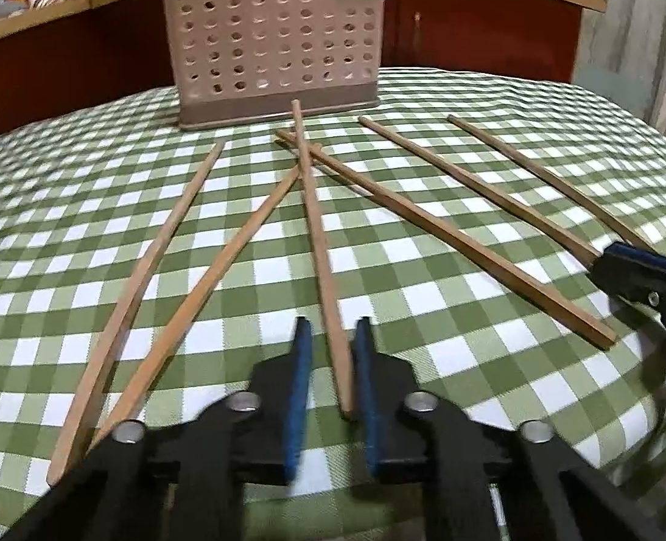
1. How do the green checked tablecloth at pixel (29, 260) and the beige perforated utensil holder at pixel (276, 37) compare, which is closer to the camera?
the green checked tablecloth
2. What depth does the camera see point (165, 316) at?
about 5.5 inches
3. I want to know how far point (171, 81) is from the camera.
about 28.5 inches
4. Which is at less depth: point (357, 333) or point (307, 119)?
point (357, 333)
